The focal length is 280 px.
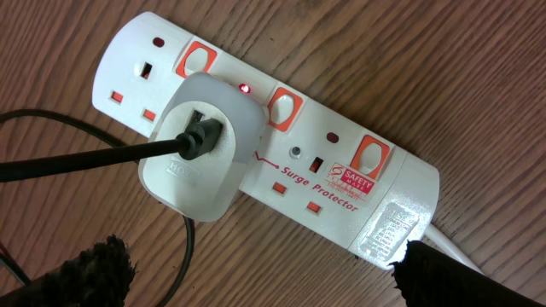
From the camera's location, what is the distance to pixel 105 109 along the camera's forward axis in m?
0.164

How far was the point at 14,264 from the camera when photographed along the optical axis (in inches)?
8.91

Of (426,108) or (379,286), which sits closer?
(426,108)

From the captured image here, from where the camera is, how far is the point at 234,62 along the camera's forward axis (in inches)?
6.05

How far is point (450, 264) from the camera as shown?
0.074 m

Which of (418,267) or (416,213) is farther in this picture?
(416,213)

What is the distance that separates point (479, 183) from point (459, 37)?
88mm

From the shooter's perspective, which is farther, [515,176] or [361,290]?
[361,290]

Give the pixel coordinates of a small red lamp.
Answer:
(246, 88)

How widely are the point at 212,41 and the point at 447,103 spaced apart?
0.147 m

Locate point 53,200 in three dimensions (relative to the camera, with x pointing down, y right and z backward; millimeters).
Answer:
(38, -168, -212)

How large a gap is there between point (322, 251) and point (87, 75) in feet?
0.669

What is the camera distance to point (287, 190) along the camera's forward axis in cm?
15.8

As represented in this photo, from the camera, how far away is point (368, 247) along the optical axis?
0.157 m

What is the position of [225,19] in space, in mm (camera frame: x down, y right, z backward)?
(-82, -28, -170)

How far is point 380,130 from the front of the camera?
170 millimetres

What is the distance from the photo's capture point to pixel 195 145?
101 mm

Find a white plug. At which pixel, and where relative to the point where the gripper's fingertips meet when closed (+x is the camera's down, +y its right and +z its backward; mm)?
(203, 183), offset (-20, -30, -32)

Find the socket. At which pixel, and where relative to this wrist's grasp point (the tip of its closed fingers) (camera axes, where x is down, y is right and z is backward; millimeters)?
(332, 170), offset (-25, 34, -57)

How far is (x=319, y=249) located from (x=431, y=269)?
0.390 ft
